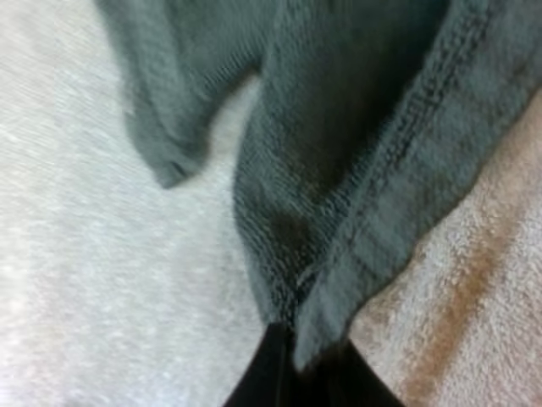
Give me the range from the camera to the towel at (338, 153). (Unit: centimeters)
Roughly 16 centimeters.
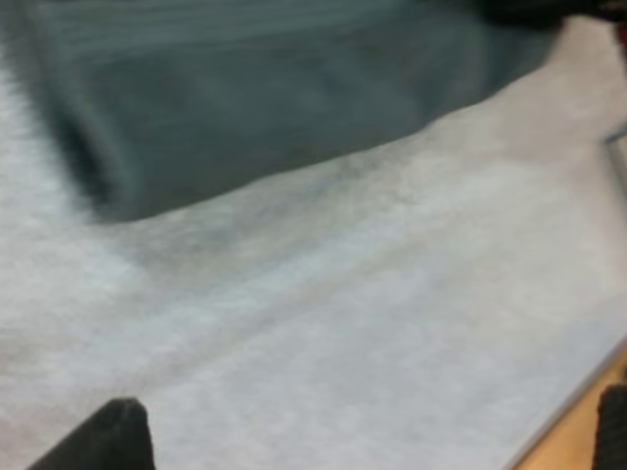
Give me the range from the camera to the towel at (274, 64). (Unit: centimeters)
Roughly 36 centimeters.
